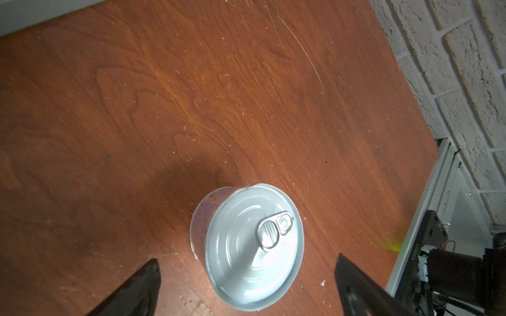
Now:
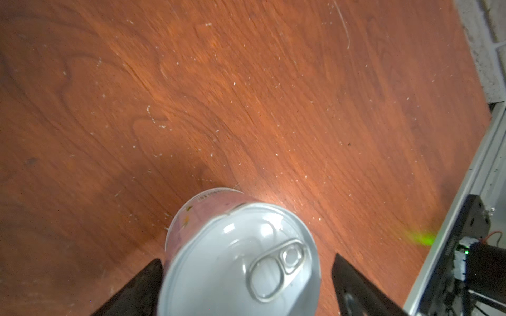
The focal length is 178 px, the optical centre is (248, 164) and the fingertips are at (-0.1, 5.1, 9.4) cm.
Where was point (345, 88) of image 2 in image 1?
[321, 121]
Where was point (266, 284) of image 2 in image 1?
[268, 239]
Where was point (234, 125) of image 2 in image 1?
[242, 142]
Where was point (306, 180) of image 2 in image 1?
[293, 186]
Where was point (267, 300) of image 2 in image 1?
[269, 250]
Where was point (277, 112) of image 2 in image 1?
[272, 135]
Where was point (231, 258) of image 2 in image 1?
[246, 219]
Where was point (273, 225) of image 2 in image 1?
[273, 201]
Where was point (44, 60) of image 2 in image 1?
[123, 93]
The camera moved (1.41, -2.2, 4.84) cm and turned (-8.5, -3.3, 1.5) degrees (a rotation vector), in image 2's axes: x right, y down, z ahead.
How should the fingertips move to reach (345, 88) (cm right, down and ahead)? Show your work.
Same point in image 1: (321, 121)
Lens distortion: small
Without the rotation = (321, 121) rotated by (8.5, 3.3, -1.5) degrees = (336, 88)
Shift in x = 336 - 345 = -9 px, too small to triangulate
Depth ≈ 18.8 cm
Right of the camera ≈ 10.3 cm
Down from the camera ≈ -7.6 cm
Offset = (right, down, depth) - fingertips = (10.3, -7.6, 18.8) - (-0.1, 5.1, 9.4) = (10.4, -12.7, 9.4) cm
Between the fingers? no
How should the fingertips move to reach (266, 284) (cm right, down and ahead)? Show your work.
Same point in image 1: (268, 239)
Lens distortion: small
Without the rotation = (268, 239) rotated by (8.5, 3.3, -1.5) degrees = (279, 209)
Shift in y = 209 - 284 = -75 px
Pixels from centre = 209 - 164 = 45 px
Depth = (focal length × move down - pixels from centre × move ahead) / shift = (178 × (-2.2) - 45 × 4.84) / (-75) = (-391.6 - 217.8) / (-75) = -609.4 / (-75) = 8.1 cm
Right of the camera ≈ 0.8 cm
Down from the camera ≈ 5.1 cm
Offset = (right, down, depth) - fingertips = (0.8, 5.1, 8.1) - (-0.1, 5.1, 9.4) = (0.9, 0.0, -1.3) cm
Between the fingers? yes
